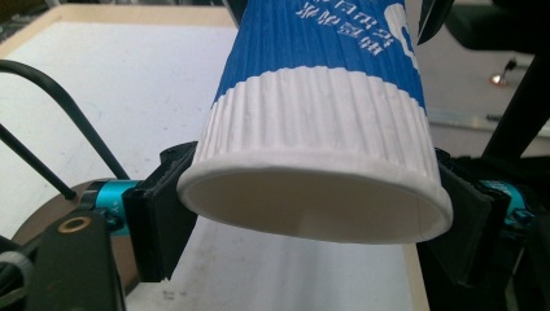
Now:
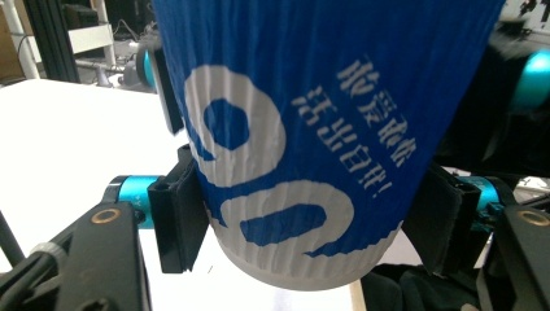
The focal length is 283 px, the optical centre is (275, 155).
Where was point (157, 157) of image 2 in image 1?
[197, 72]
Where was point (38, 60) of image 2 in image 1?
out of view
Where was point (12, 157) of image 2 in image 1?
[72, 86]
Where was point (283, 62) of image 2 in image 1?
out of view
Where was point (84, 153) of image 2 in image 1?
[131, 76]
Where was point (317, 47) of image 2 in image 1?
out of view
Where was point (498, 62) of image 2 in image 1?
out of view
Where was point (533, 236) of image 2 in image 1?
out of view
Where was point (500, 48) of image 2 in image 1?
out of view
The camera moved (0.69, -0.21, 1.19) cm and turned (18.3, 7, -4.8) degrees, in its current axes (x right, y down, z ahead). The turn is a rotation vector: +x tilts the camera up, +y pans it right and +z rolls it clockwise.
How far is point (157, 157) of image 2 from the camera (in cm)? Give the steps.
In image 1: (197, 72)
Lens distortion: small
Without the rotation = (197, 72) rotated by (-18.3, -7, 4.8) degrees = (166, 156)
Parallax in x = 166 - 157 = 9 px, too small to triangulate
Estimated depth ≈ 34.6 cm
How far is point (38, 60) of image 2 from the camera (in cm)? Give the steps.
In image 1: out of view, so can't triangulate
Estimated depth ≈ 167.8 cm
